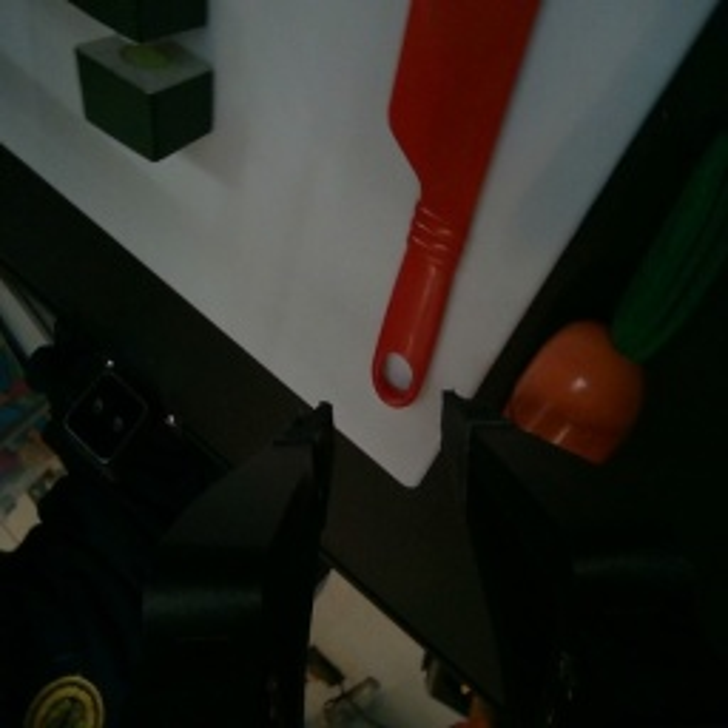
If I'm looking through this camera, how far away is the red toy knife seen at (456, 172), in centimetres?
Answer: About 17.2 centimetres.
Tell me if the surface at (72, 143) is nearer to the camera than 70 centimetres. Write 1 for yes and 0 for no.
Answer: 1
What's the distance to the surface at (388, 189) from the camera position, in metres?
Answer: About 0.194 metres.
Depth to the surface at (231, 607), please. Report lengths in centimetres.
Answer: About 7.0 centimetres.
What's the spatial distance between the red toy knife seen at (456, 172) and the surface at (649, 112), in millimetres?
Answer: About 65 millimetres.
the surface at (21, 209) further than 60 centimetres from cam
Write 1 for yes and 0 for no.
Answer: 0
